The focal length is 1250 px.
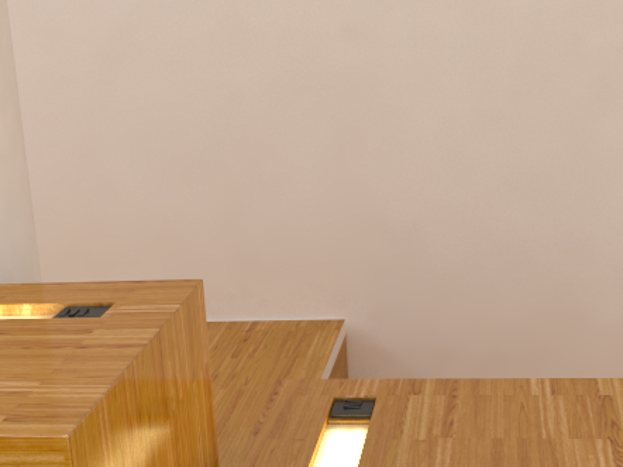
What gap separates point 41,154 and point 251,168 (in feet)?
2.34

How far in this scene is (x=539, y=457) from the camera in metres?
2.34

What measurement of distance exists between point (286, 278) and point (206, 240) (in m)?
0.29

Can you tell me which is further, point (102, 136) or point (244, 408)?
point (102, 136)

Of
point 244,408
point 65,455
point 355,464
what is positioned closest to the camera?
point 65,455

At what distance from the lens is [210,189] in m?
4.07

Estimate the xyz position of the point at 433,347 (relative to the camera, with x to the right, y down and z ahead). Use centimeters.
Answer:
(39, 37, 409)

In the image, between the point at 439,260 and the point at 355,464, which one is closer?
the point at 355,464

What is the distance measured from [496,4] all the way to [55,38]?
4.53 ft

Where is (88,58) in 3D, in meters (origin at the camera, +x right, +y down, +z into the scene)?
(-0.72, -0.56, 4.03)

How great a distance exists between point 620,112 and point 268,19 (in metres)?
1.09

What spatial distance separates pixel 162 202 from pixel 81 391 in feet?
8.00

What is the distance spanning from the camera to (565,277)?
3.98 metres

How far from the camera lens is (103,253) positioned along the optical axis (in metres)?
4.18

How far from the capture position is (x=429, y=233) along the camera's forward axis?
4006 millimetres

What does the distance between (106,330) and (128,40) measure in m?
2.18

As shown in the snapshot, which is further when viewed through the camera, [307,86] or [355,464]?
[307,86]

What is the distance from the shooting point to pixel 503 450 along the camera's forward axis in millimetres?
2381

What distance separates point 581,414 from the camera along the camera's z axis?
2546mm

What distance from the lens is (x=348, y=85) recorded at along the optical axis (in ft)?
12.9

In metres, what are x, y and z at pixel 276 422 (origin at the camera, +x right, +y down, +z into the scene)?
(-0.07, 0.39, 2.58)

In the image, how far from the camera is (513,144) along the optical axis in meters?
3.91

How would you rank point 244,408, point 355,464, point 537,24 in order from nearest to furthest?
point 355,464 → point 244,408 → point 537,24
